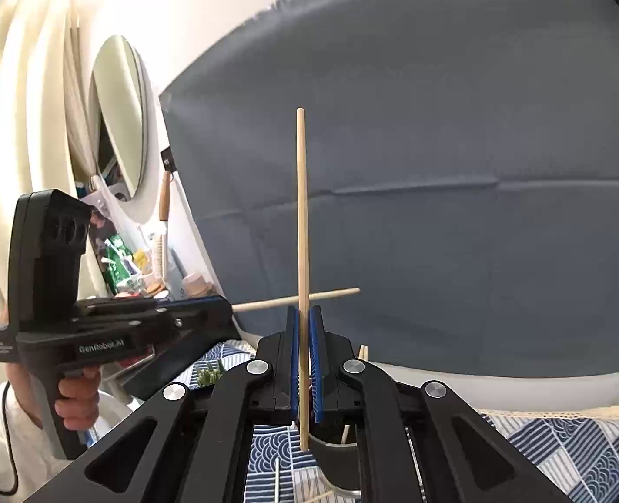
> Depth of pixel (261, 467) from the viewer? Use a full sentence.
Along the camera's viewing axis, pixel (261, 467) is 29.6 cm out.
> camera distance: pixel (393, 76) less than pixel (279, 144)?
Yep.
> Say which is nearer to the lens: pixel (143, 247) or pixel (289, 172). Use a full sentence.
From the camera's viewpoint, the closer of pixel (143, 247) and pixel (289, 172) is pixel (289, 172).
> how far is pixel (279, 144) from pixel (236, 355) in real life
Tell me briefly.
Straight-line distance, pixel (236, 355) to pixel (279, 144): 45.5 cm.
> Are the camera and pixel (236, 355) less than 79 cm apart?
Yep.
